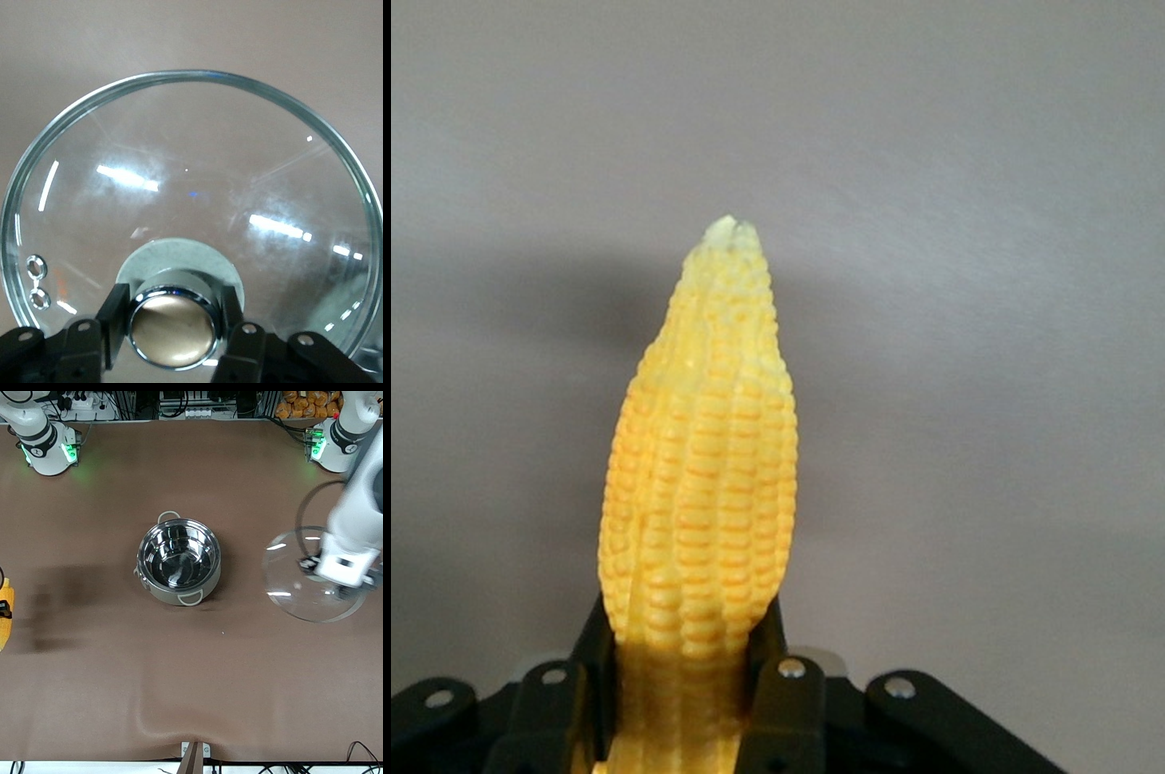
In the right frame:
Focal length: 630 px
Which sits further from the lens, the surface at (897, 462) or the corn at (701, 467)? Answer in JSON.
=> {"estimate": "surface at (897, 462)"}
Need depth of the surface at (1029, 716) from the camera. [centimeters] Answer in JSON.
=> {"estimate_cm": 28.1}
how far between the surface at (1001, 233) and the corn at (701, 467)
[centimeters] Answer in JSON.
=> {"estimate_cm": 17.4}
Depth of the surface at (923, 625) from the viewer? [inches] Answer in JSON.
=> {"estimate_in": 10.9}
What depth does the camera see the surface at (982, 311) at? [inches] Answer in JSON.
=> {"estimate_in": 9.9}
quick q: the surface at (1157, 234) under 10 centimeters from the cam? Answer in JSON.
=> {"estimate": false}
